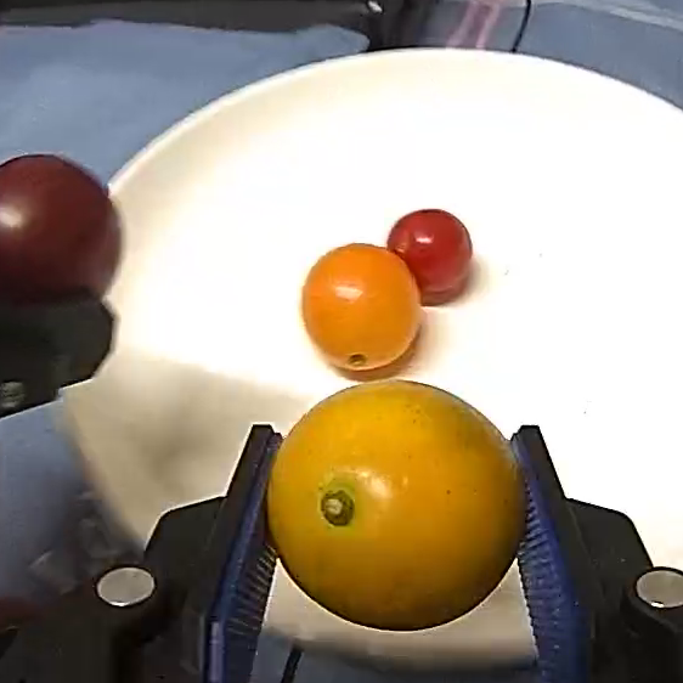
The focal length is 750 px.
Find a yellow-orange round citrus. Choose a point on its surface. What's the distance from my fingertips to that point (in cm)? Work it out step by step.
Where the fingertips would meet: pixel (404, 463), depth ≈ 12.9 cm
Yellow-orange round citrus: pixel (395, 507), depth ≈ 8.7 cm
Forward = object depth − fingertip depth = 8.7 − 12.9 = -4.2 cm
Right of the fingertips ≈ -0.1 cm
Down from the fingertips ≈ -0.6 cm
Straight-line distance = √(forward² + right² + down²) = √((-4.2)² + (-0.1)² + (-0.6)²) = 4.2 cm
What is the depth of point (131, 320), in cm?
25.0
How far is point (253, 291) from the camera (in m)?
0.271
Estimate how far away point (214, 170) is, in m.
0.299
